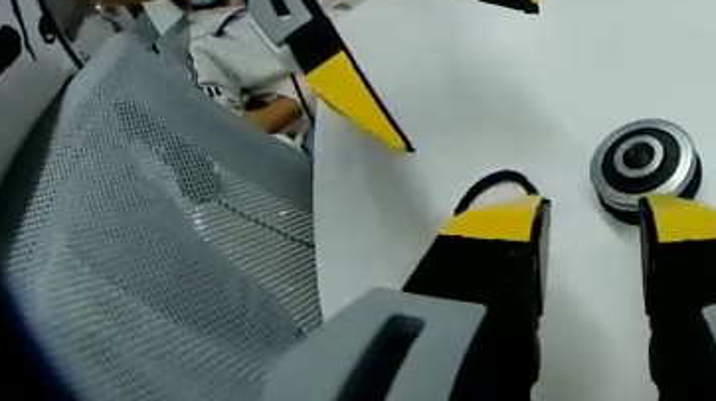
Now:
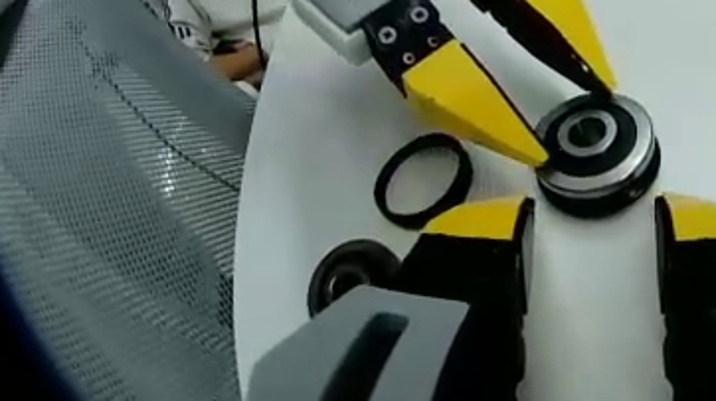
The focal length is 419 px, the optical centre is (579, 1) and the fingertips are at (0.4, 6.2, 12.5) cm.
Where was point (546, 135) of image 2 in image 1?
[604, 161]
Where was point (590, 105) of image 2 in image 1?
[638, 132]
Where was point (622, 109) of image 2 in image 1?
[665, 133]
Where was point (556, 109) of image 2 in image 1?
[609, 137]
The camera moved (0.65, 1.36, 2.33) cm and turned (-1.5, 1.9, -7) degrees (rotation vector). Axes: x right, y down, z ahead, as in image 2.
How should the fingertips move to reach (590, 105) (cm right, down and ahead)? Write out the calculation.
In image 1: (638, 132)
Lens distortion: too large to triangulate
Depth by eye ≈ 13.8 cm
Right of the camera = (x − centre x) × depth ÷ focal length = (590 − 579) × 13.8 ÷ 419 = 0.4 cm
Down from the camera = (y − centre y) × depth ÷ focal length = (105 − 1) × 13.8 ÷ 419 = 3.4 cm
Offset = (right, down, depth) − fingertips = (0.4, 3.4, 13.8) − (0.4, 6.2, 12.5) = (0.0, -2.8, 1.3) cm
Is that point where the fingertips would close? no
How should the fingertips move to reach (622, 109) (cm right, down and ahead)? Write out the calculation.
In image 1: (665, 133)
Lens distortion: too large to triangulate
Depth by eye ≈ 13.4 cm
Right of the camera = (x − centre x) × depth ÷ focal length = (622 − 579) × 13.4 ÷ 419 = 1.4 cm
Down from the camera = (y − centre y) × depth ÷ focal length = (109 − 1) × 13.4 ÷ 419 = 3.5 cm
Offset = (right, down, depth) − fingertips = (1.4, 3.5, 13.4) − (0.4, 6.2, 12.5) = (1.0, -2.7, 0.9) cm
Is that point where the fingertips would close? no
